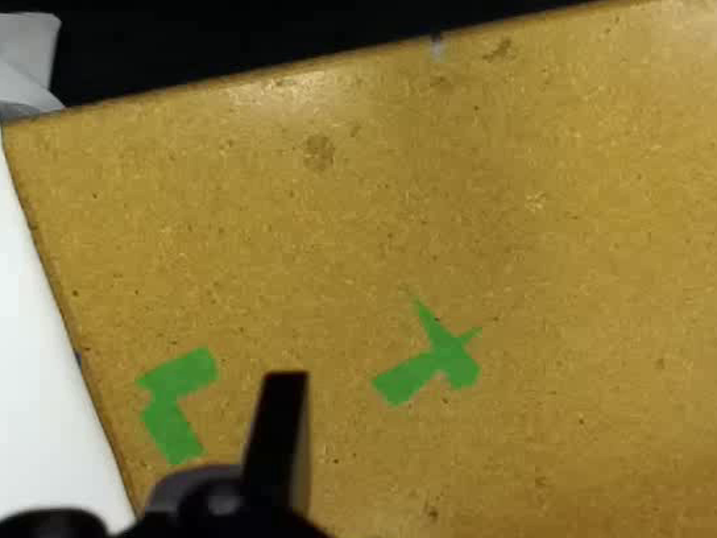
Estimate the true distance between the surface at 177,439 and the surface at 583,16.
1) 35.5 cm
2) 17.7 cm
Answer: 1)
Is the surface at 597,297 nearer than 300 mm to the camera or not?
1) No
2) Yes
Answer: 1)
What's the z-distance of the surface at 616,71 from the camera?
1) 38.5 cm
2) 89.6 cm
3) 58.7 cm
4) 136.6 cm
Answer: 3)
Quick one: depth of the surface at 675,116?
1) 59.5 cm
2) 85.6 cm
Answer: 1)
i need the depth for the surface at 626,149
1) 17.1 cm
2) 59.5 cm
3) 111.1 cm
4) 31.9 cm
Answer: 2)
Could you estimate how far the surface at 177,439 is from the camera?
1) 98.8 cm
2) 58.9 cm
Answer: 2)
